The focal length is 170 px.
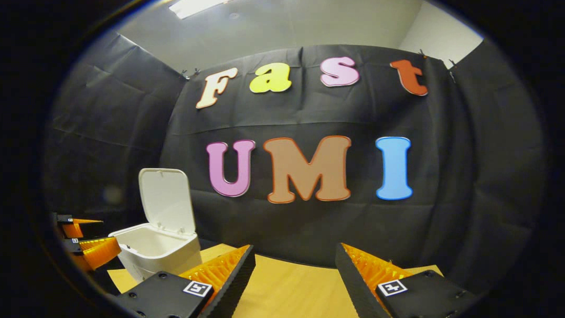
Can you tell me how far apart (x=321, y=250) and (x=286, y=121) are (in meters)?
0.65

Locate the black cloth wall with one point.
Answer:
(459,189)

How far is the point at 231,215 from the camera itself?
2.522ft

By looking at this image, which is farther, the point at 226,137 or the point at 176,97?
the point at 176,97

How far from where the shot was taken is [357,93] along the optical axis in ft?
2.20

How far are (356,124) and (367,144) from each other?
0.10 metres

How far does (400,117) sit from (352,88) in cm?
25.5

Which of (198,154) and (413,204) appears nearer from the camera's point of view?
(413,204)

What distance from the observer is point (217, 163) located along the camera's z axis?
803mm

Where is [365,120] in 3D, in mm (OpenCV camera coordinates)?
(335, -189, 638)

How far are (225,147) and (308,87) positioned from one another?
0.51 m

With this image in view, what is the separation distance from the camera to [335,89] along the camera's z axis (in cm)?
72.0

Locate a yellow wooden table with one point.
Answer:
(296,304)

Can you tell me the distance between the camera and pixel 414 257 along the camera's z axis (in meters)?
0.45

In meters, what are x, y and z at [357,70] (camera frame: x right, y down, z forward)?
(0.353, -0.516, 0.692)

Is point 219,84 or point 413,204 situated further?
point 219,84

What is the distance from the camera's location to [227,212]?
772 millimetres

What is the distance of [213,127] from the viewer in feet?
2.84

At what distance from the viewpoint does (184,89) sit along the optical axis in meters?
1.07
